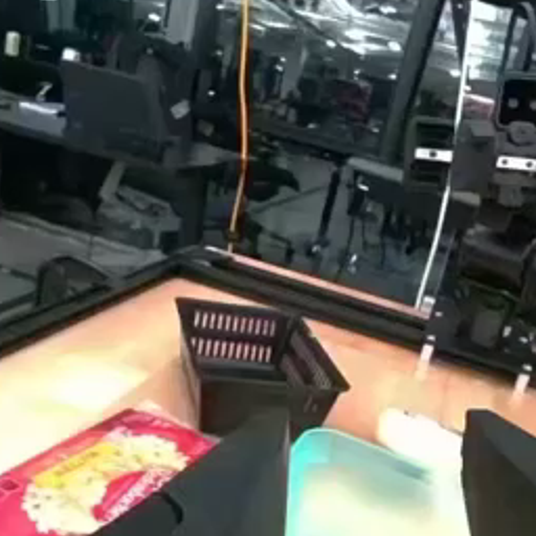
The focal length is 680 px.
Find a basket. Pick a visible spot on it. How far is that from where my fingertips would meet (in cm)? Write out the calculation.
Where the fingertips would meet: at (372, 437), depth ≈ 11.0 cm
Basket: at (269, 361), depth ≈ 62.9 cm
Ahead = object depth - fingertip depth = 62.9 - 11.0 = 51.9 cm
Right of the fingertips ≈ -4.8 cm
Down from the fingertips ≈ 2.0 cm
Straight-line distance = √(ahead² + right² + down²) = √(51.9² + (-4.8)² + 2.0²) = 52.2 cm
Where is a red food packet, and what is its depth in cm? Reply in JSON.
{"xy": [36, 509], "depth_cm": 35.7}
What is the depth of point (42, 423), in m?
0.45
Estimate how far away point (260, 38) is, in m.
3.57
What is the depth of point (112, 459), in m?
0.41
